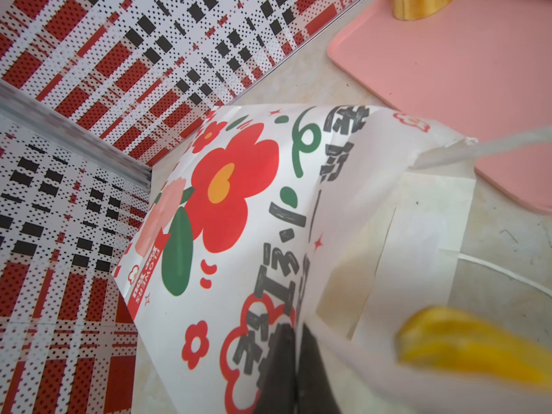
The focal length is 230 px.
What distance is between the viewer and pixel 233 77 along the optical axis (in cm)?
51.7

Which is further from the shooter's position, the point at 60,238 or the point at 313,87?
the point at 60,238

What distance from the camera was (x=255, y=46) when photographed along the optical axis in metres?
0.484

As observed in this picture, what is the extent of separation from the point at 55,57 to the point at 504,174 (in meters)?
0.646

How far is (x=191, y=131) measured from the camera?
22.80 inches

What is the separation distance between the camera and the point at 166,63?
1.525 ft

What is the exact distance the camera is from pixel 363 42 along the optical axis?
34.9cm

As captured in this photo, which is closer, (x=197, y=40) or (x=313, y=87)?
(x=313, y=87)

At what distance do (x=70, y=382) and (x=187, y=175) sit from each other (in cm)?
33.5

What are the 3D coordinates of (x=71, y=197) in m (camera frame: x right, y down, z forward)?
(-0.371, -0.017, 0.457)

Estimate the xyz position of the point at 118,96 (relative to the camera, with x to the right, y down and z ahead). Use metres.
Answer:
(-0.307, -0.204, 0.483)

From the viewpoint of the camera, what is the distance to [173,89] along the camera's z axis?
502 millimetres

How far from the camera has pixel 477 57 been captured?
242 mm

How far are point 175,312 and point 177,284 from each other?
0.052ft

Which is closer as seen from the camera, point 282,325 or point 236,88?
point 282,325

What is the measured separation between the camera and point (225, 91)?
533mm

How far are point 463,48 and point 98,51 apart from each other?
559mm

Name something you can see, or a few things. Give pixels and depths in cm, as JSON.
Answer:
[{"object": "printed paper", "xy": [246, 215], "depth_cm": 14.5}]
